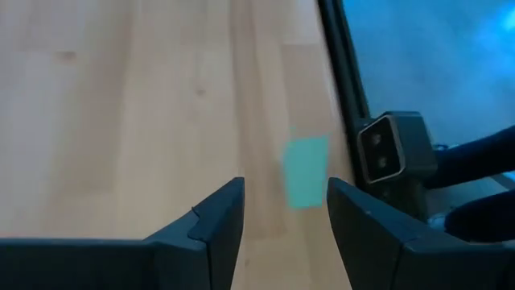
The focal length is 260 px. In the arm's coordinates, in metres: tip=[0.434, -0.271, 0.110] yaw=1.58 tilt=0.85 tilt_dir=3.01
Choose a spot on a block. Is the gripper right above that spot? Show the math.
Block: at (306, 171)
Spot straight below the gripper: (250, 238)
Offset right in the image ≈ 0.051 m
Offset up in the image ≈ 0.060 m
Image right, in the arm's axes = (cos(yaw), sin(yaw)) = (cos(1.58), sin(1.58)) = (-0.009, 1.000)
Image up, in the arm's axes = (-sin(yaw), cos(yaw)) = (-1.000, -0.009)
Move = offset right × image right + offset up × image up = 0.051 × (-0.009, 1.000) + 0.060 × (-1.000, -0.009) = (-0.060, 0.050) m
New position = tip + move = (0.434, -0.271) + (-0.060, 0.050) = (0.374, -0.221) m
Length of the move = √((-0.060)² + 0.050²) = 0.078 m
Lined up (within 0.02 m)? 0.078 ≥ 0.02, so no
